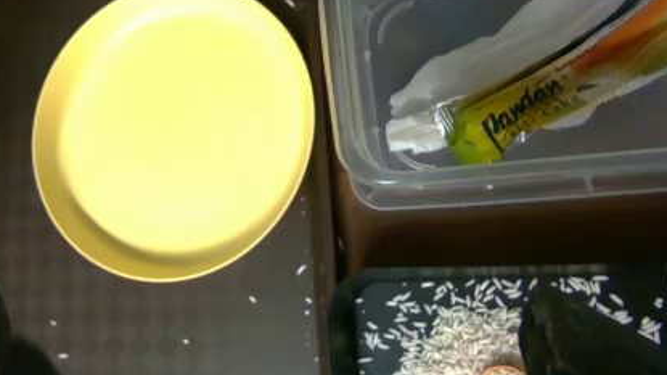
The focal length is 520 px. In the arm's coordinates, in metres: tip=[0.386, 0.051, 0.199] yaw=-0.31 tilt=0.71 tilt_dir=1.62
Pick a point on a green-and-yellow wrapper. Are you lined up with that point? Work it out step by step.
Green-and-yellow wrapper: at (584, 68)
Spot straight below the gripper: (364, 283)
Error right in the picture ≈ 0.105 m
Error up in the picture ≈ 0.097 m
Picture right, in the arm's axes = (cos(yaw), sin(yaw)) = (cos(-0.31), sin(-0.31)) = (0.952, -0.305)
Picture up, in the arm's axes = (-sin(yaw), cos(yaw)) = (0.305, 0.952)
Move = error right * picture right + error up * picture up = 0.105 * (0.952, -0.305) + 0.097 * (0.305, 0.952) = (0.130, 0.060) m
Goal = tip + move = (0.386, 0.051) + (0.130, 0.060) = (0.516, 0.111) m
Length of the move = sqrt(0.130^2 + 0.060^2) = 0.143 m
Lined up (within 0.02 m)? 0.143 >= 0.02, so no
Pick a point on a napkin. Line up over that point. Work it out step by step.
Napkin: at (503, 36)
Spot straight below the gripper: (364, 283)
Error right in the picture ≈ 0.077 m
Error up in the picture ≈ 0.123 m
Picture right, in the arm's axes = (cos(yaw), sin(yaw)) = (cos(-0.31), sin(-0.31)) = (0.952, -0.305)
Picture up, in the arm's axes = (-sin(yaw), cos(yaw)) = (0.305, 0.952)
Move = error right * picture right + error up * picture up = 0.077 * (0.952, -0.305) + 0.123 * (0.305, 0.952) = (0.111, 0.094) m
Goal = tip + move = (0.386, 0.051) + (0.111, 0.094) = (0.497, 0.145) m
Length of the move = sqrt(0.111^2 + 0.094^2) = 0.145 m
Lined up to begin with (within 0.02 m)? 0.145 >= 0.02, so no
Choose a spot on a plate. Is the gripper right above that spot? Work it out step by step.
Plate: at (174, 127)
Spot straight below the gripper: (364, 283)
Error right in the picture ≈ -0.116 m
Error up in the picture ≈ 0.093 m
Picture right, in the arm's axes = (cos(yaw), sin(yaw)) = (cos(-0.31), sin(-0.31)) = (0.952, -0.305)
Picture up, in the arm's axes = (-sin(yaw), cos(yaw)) = (0.305, 0.952)
Move = error right * picture right + error up * picture up = -0.116 * (0.952, -0.305) + 0.093 * (0.305, 0.952) = (-0.082, 0.124) m
Goal = tip + move = (0.386, 0.051) + (-0.082, 0.124) = (0.304, 0.175) m
Length of the move = sqrt((-0.082)^2 + 0.124^2) = 0.149 m
Lined up (within 0.02 m)? 0.149 >= 0.02, so no
